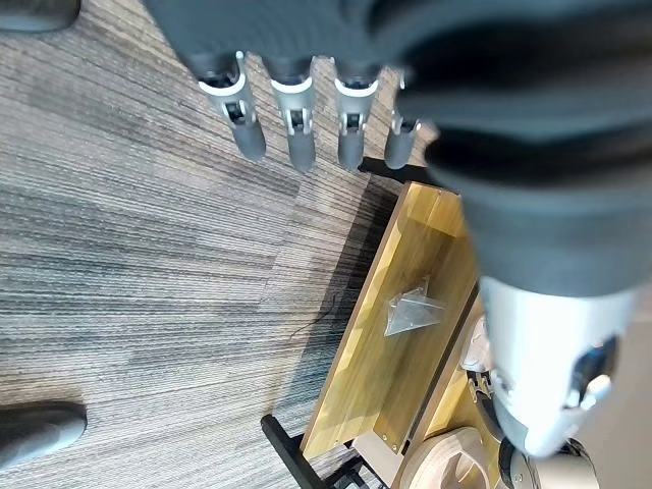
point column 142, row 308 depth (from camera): 41.5cm
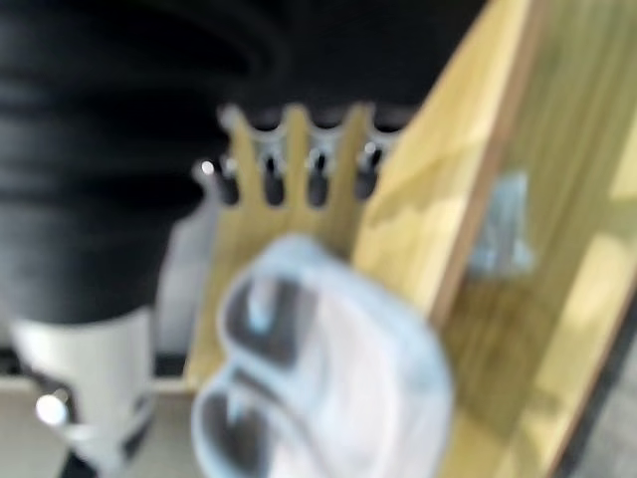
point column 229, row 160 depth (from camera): 13.6cm
